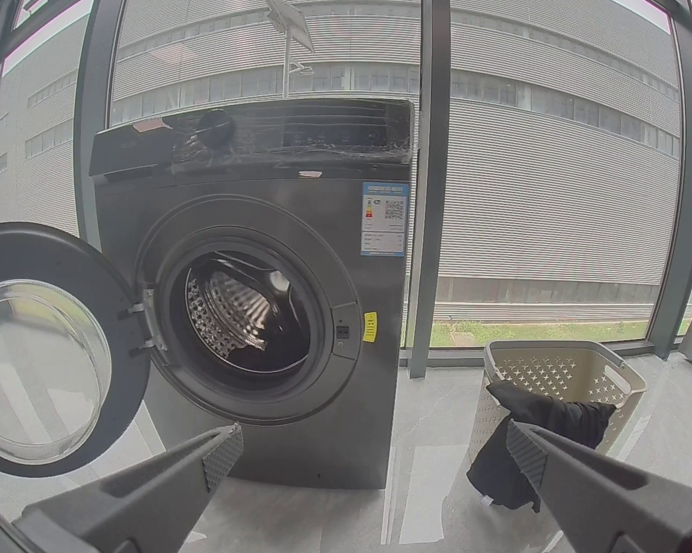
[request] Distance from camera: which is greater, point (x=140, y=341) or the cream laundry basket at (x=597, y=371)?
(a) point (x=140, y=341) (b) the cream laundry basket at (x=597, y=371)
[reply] b
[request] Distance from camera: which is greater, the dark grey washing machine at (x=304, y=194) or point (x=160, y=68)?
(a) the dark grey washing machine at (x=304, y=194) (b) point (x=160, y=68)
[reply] b
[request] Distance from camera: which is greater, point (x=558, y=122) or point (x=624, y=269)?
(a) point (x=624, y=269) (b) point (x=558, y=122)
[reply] a
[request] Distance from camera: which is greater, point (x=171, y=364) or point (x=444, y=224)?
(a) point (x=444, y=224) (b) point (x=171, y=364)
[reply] a
